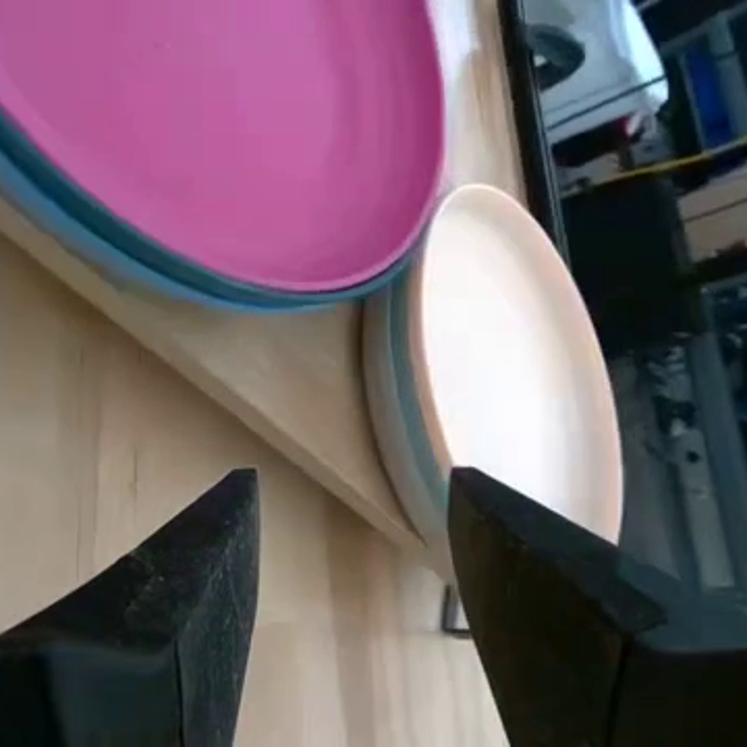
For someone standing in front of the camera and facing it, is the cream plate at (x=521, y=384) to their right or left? Left
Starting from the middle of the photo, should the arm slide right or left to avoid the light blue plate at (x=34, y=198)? Right
